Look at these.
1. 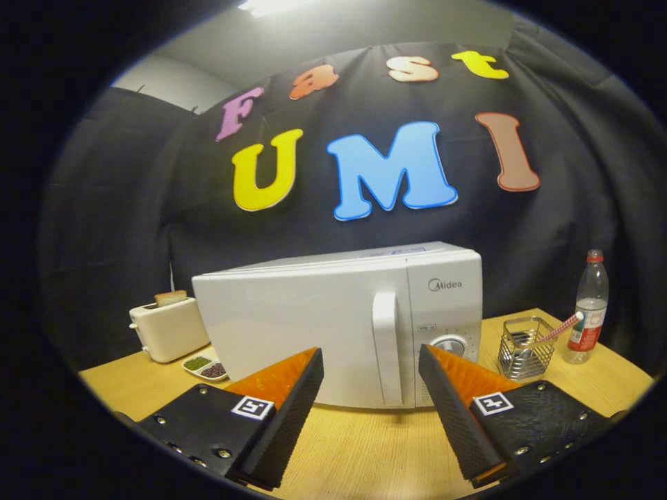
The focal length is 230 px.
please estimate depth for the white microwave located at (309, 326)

23.6 cm

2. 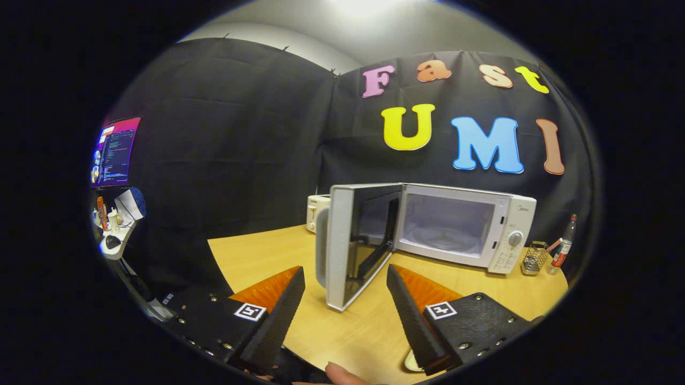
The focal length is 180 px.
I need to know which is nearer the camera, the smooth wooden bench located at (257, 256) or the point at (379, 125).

the smooth wooden bench located at (257, 256)

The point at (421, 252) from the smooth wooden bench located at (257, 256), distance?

46.4 cm

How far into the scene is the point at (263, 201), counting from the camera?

91.2 cm

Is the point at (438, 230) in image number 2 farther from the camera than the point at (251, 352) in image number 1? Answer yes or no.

yes

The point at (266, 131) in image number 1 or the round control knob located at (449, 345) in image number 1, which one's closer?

the round control knob located at (449, 345) in image number 1

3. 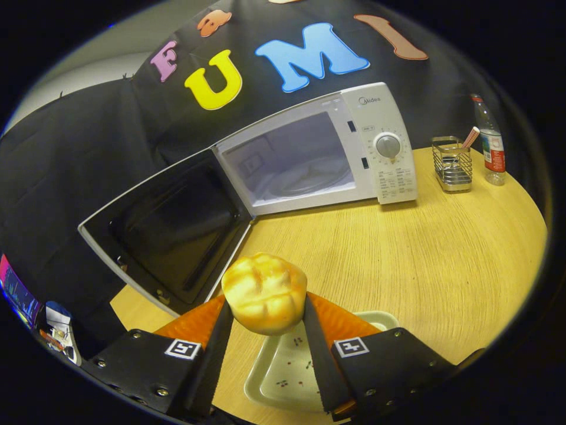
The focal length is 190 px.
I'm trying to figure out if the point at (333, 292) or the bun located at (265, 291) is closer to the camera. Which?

the bun located at (265, 291)

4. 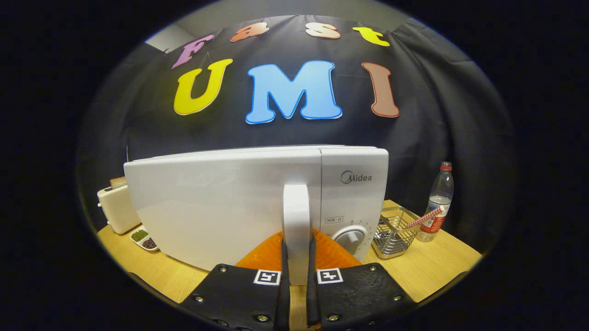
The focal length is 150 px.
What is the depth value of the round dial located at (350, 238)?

12.9 cm

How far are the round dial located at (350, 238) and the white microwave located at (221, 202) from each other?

13.2 cm

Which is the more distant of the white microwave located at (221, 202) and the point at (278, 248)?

the white microwave located at (221, 202)

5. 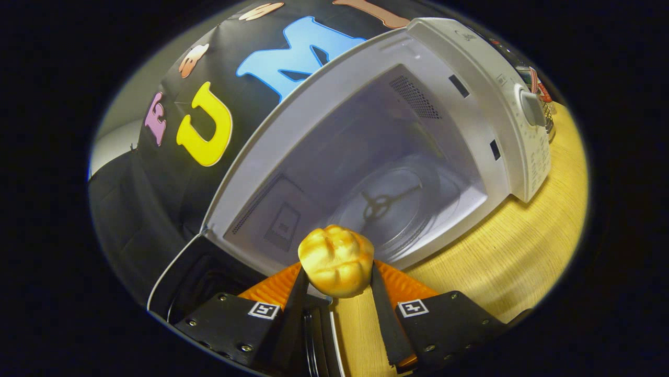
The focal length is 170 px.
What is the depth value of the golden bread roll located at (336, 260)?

11.6 cm

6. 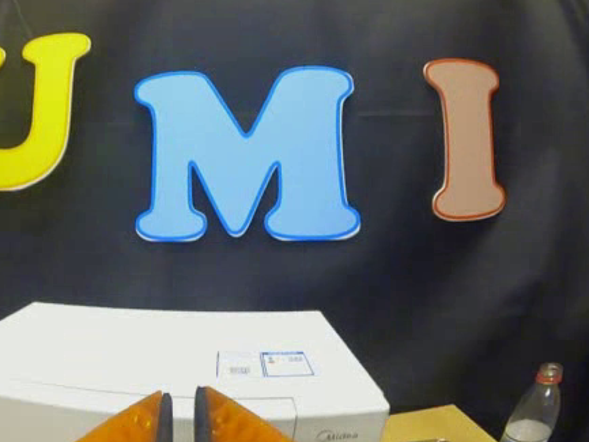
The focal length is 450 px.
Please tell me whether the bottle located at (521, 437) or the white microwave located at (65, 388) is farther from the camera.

the bottle

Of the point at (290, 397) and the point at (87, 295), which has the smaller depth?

the point at (290, 397)

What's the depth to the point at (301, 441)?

28.3 cm

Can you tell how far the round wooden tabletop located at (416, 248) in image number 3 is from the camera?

22.4 cm

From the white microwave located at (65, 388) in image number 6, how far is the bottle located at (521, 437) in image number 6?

47.4 cm

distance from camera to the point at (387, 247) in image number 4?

21.6 cm

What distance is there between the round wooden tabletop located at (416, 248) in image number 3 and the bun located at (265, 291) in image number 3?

23.1 cm

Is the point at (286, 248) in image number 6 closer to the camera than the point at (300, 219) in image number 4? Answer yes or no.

no

